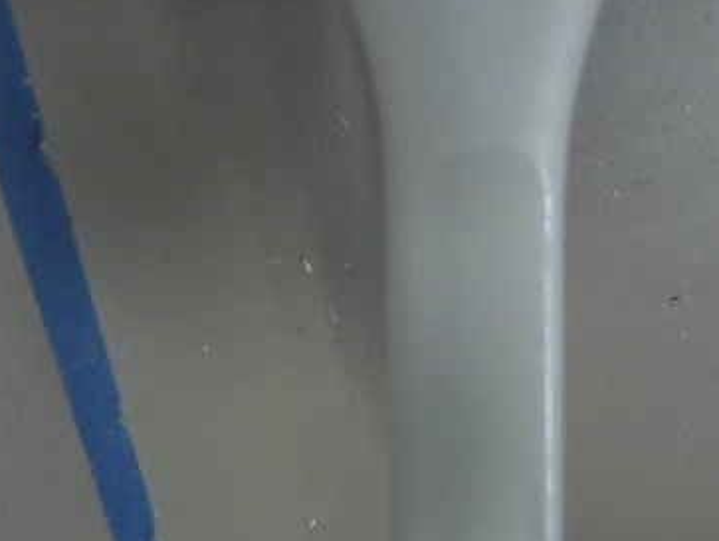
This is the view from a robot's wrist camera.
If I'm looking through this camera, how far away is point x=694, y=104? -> 8.8 in
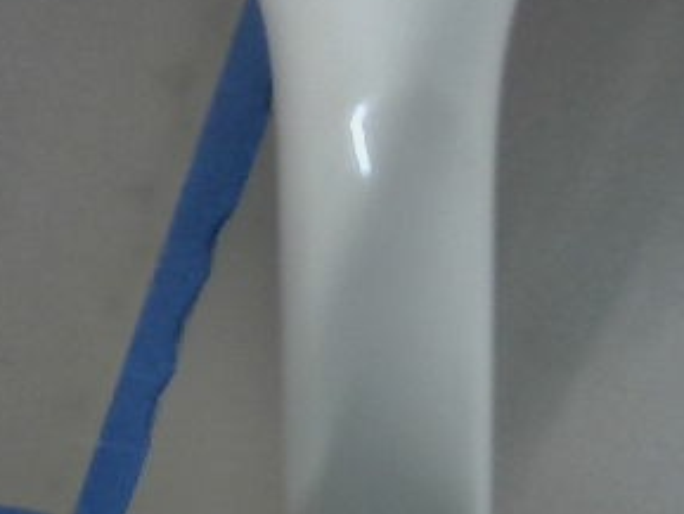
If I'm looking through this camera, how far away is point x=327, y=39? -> 4.5 in
